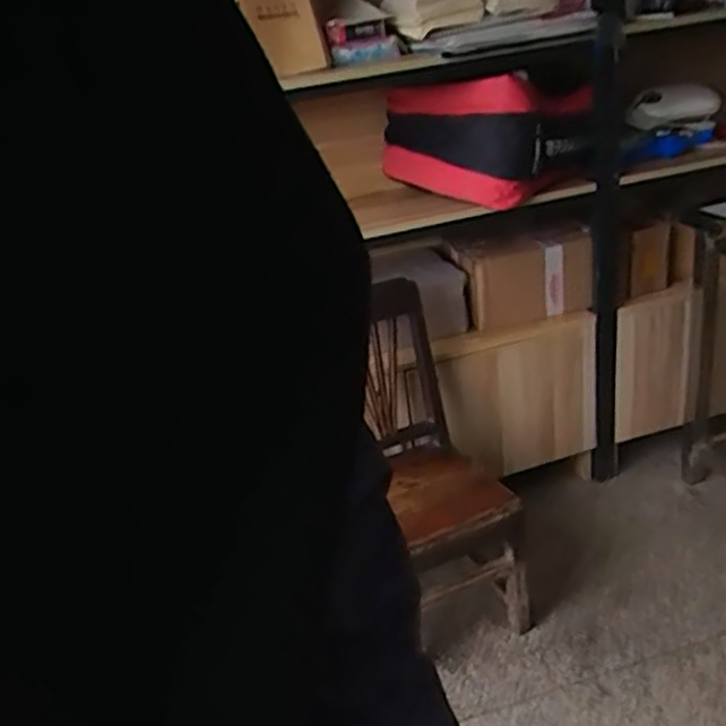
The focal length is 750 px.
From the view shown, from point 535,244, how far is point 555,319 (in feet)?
0.661

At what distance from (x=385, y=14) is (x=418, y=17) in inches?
5.23

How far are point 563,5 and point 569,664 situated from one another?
1.460 meters

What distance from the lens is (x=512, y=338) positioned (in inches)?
69.55

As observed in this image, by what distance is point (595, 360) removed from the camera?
1.829 m

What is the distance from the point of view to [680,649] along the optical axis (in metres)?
1.419

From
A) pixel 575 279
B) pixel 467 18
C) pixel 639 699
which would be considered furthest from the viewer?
pixel 575 279

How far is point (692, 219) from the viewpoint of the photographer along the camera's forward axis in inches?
65.14

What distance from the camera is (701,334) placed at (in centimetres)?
189.0

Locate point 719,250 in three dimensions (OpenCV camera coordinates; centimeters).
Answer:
(80.7, -25.5, 168.8)

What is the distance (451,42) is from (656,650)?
127.1cm

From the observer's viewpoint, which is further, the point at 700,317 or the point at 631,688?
the point at 700,317

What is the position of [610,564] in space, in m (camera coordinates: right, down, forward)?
(0.551, 0.450, 1.663)

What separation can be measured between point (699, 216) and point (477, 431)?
2.298ft

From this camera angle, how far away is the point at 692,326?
73.09 inches

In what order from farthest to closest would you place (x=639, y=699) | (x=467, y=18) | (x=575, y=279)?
(x=575, y=279), (x=467, y=18), (x=639, y=699)

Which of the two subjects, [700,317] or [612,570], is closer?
[612,570]

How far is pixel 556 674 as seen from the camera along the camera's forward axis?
1431 millimetres

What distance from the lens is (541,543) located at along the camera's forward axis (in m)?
1.780

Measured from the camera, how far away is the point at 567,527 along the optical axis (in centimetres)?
180.2

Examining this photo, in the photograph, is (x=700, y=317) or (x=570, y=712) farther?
(x=700, y=317)

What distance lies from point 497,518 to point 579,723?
1.244ft

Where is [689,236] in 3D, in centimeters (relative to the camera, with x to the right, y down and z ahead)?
(75.2, -29.1, 172.0)
